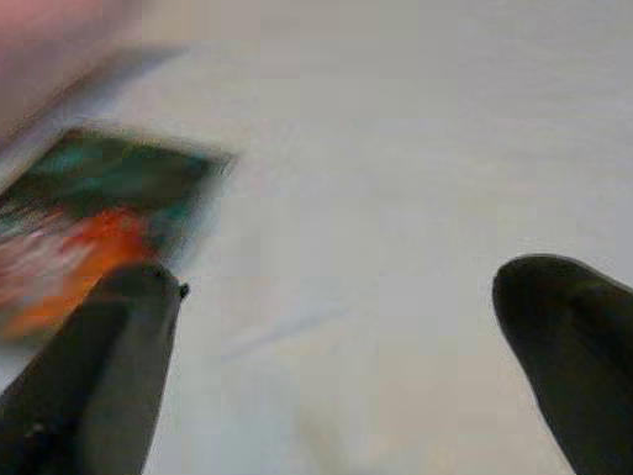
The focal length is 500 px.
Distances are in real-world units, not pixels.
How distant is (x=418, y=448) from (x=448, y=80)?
350 millimetres

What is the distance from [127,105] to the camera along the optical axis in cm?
40.0

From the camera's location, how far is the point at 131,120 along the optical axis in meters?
0.382

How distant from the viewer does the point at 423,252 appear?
11.48 inches

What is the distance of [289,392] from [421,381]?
0.200 feet

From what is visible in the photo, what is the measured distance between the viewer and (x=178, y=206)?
1.031ft

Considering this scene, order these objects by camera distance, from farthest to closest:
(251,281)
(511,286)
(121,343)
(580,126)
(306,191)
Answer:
(580,126) → (306,191) → (251,281) → (511,286) → (121,343)

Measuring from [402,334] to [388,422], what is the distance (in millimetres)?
47

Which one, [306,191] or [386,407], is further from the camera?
[306,191]

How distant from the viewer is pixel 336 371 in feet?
0.759

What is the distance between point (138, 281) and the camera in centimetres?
8.6

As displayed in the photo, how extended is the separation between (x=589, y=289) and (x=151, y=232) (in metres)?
0.260

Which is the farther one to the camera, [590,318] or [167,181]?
[167,181]

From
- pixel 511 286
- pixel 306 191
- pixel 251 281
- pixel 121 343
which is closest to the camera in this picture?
pixel 121 343

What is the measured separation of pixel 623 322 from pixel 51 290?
26.9cm

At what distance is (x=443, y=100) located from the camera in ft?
1.414

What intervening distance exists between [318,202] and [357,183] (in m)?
0.034

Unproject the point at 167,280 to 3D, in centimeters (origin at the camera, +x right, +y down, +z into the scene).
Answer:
(-2.9, 0.8, 9.5)

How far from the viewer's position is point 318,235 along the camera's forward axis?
29.8 centimetres

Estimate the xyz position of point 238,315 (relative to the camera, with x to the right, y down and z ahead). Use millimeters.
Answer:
(-40, 40, 252)

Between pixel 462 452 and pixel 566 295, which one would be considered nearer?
pixel 566 295

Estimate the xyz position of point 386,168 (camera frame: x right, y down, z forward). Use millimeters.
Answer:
(49, -48, 352)

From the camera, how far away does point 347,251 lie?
0.950ft
